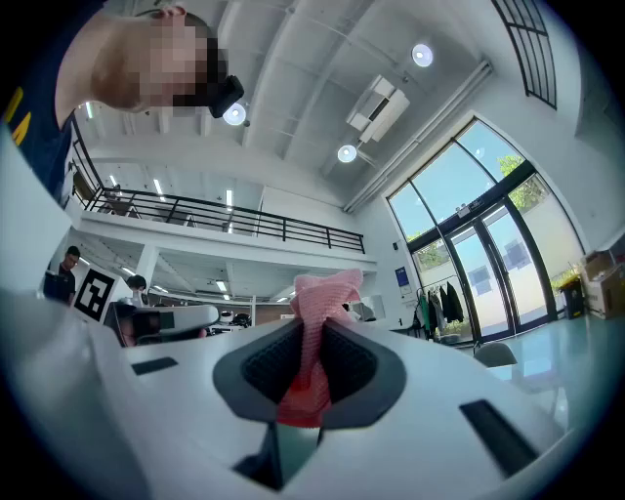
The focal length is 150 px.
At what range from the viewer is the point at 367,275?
4299mm

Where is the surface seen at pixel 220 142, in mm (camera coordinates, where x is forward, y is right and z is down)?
(3694, -2979, -3383)

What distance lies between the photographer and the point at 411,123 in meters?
2.897

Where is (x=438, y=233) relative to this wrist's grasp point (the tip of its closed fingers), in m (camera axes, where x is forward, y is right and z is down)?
(2.656, 2.933, -0.342)

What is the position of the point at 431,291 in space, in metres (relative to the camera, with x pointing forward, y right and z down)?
(2.548, 2.531, 0.962)

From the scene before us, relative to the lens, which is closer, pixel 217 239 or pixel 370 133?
pixel 217 239

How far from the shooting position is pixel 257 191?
14.574 ft

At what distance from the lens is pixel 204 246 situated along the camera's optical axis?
2.220 meters

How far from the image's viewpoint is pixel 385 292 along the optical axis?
363.8cm

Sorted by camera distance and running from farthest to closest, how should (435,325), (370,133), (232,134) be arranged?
(232,134), (370,133), (435,325)

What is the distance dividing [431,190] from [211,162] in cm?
620.1

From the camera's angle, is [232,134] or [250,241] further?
[232,134]

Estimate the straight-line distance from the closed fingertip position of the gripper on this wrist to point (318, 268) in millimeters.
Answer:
3199

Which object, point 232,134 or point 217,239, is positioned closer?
point 217,239

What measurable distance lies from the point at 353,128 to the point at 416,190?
2.591 m

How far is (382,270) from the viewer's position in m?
3.869

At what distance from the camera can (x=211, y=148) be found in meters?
3.568

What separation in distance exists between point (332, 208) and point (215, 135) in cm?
471.7

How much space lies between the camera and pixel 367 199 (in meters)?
4.768

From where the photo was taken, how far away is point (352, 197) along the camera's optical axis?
5.180 meters

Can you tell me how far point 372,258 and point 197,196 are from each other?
254.36 inches

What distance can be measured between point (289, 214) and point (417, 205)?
11.470ft

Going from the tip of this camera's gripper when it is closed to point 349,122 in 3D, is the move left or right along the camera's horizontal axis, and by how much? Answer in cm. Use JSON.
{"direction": "right", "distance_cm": 91.1}

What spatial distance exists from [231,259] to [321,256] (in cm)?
192.3

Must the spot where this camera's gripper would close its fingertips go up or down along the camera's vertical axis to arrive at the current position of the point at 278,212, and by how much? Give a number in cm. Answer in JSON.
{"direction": "up", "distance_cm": 95.7}

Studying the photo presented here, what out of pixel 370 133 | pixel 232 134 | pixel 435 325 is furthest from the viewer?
pixel 232 134

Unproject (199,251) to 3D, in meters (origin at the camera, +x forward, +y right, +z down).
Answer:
(2.148, -1.921, 0.087)
